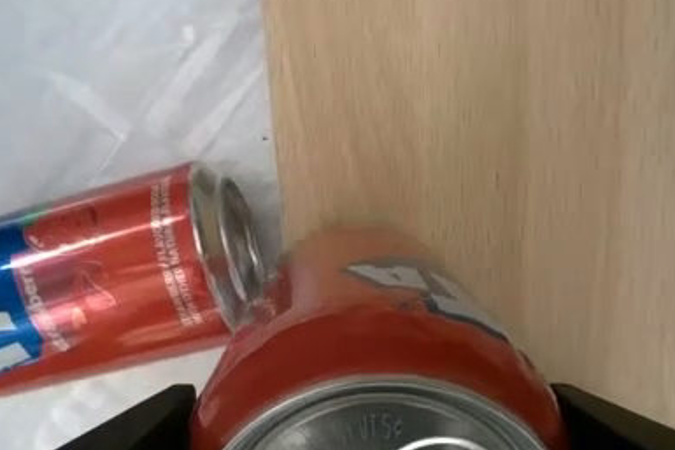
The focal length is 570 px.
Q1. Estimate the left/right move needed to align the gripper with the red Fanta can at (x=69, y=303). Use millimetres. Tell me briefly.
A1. Approximately 86 mm left.

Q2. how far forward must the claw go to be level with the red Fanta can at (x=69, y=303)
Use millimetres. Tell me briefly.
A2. Looks like 71 mm.

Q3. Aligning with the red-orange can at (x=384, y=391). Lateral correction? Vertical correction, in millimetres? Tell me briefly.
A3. 0 mm right and 18 mm up to line up with the red-orange can at (x=384, y=391).

